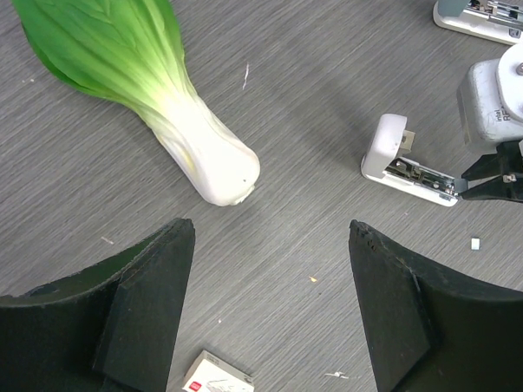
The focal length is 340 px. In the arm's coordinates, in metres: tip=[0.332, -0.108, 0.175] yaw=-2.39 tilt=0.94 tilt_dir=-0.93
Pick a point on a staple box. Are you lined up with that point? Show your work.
Staple box: pixel (218, 377)
Where the gripper would land, going straight down: (244, 215)
Gap right in the image ≈ -0.022 m
Gap up in the image ≈ -0.137 m
Image right, in the arm's axes = (cos(yaw), sin(yaw)) = (cos(-2.39), sin(-2.39)) = (-0.731, -0.683)
Image up, in the arm's axes = (-sin(yaw), cos(yaw)) = (0.683, -0.731)
Move = gap right · image right + gap up · image up = -0.022 · (-0.731, -0.683) + (-0.137) · (0.683, -0.731) = (-0.077, 0.115) m
Goal = tip + move = (0.332, -0.108) + (-0.077, 0.115) = (0.255, 0.007) m
Distance to move = √((-0.077)² + 0.115²) = 0.138 m
Lined up (within 0.02 m)? 0.138 ≥ 0.02, so no
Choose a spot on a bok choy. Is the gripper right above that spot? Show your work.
Bok choy: pixel (157, 89)
Where the gripper would land, going straight down: (244, 215)
Gap right in the image ≈ -0.066 m
Gap up in the image ≈ 0.090 m
Image right, in the arm's axes = (cos(yaw), sin(yaw)) = (cos(-2.39), sin(-2.39)) = (-0.731, -0.683)
Image up, in the arm's axes = (-sin(yaw), cos(yaw)) = (0.683, -0.731)
Move = gap right · image right + gap up · image up = -0.066 · (-0.731, -0.683) + 0.090 · (0.683, -0.731) = (0.110, -0.021) m
Goal = tip + move = (0.332, -0.108) + (0.110, -0.021) = (0.442, -0.129) m
Distance to move = √(0.110² + (-0.021)²) = 0.112 m
Lined up (within 0.02 m)? 0.112 ≥ 0.02, so no
